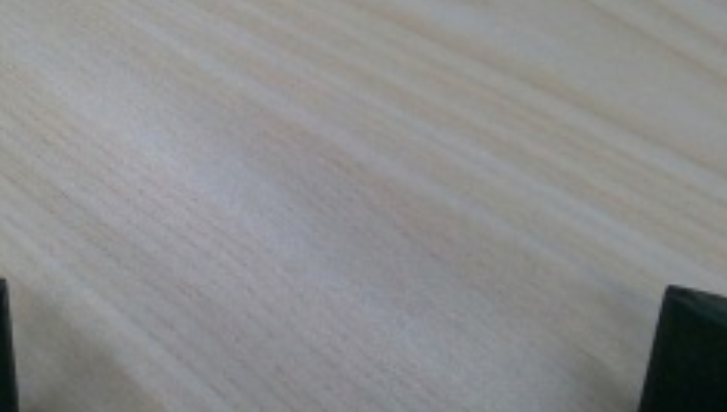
Does the spot at (412, 178) fall at a range of less than 5cm from the camera? Answer yes or no.
No.

What depth would a depth sensor at the camera report for the spot at (75, 178), in cm?
11.5

In this image, is the spot at (635, 240) over 5cm away from the camera? Answer yes or no.
Yes.

please estimate depth for the spot at (267, 212)
Answer in cm.
11.7

What distance separates the spot at (218, 168) from the camera, in cm?
12.0

Please give distance of the spot at (218, 168) from the spot at (635, 240). Answer in cm.
7.4

Now find how far the spot at (555, 385) is from the spot at (412, 178). Answer in cm.
4.2

Work out how far the spot at (477, 317) is from the camera's viewpoint. Answer in cm.
11.3

